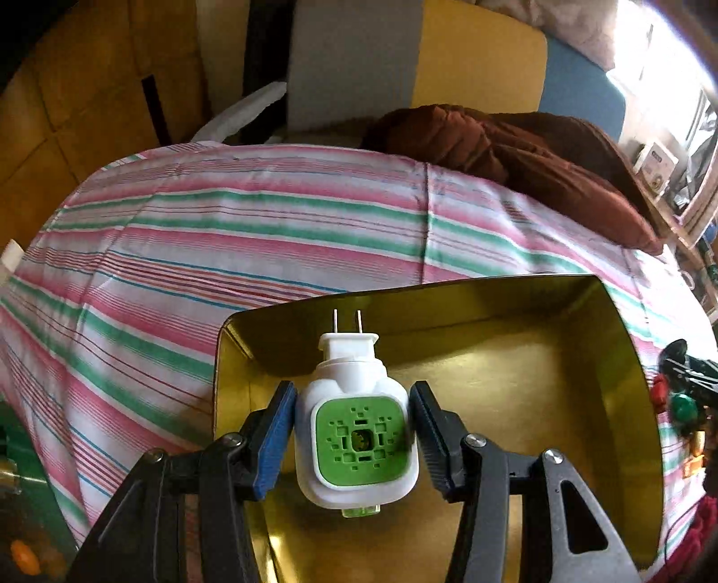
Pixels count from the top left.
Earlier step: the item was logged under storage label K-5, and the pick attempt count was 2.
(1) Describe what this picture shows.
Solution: A black two-fingered gripper holds a white and green device with plug prongs over an open gold-coloured box on a striped cloth, with a brown bundle of fabric behind it.
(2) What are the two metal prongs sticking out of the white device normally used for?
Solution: They are normally pushed into an electrical outlet to power the device.
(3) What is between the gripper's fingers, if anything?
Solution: A white and green plug-in device
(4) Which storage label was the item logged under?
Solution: The item was logged under storage label K-5.
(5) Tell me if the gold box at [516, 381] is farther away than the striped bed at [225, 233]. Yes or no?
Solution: No.
